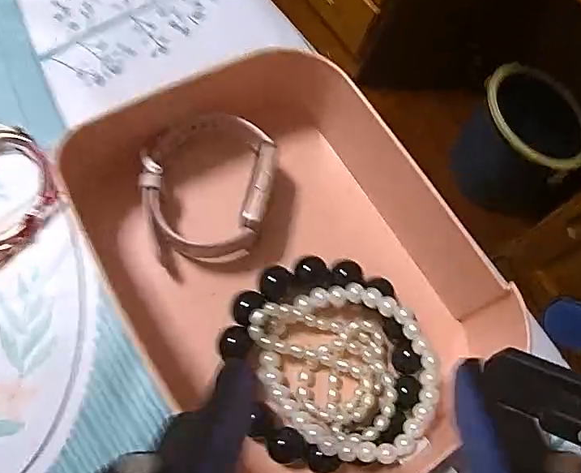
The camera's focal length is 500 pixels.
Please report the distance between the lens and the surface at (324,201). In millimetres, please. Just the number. 235
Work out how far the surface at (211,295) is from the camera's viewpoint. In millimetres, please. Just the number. 210
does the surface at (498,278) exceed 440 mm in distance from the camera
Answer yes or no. No.
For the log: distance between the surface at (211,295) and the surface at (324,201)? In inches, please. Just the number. 2.7
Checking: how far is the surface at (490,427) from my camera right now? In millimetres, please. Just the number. 86
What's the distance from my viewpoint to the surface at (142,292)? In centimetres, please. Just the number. 20.3
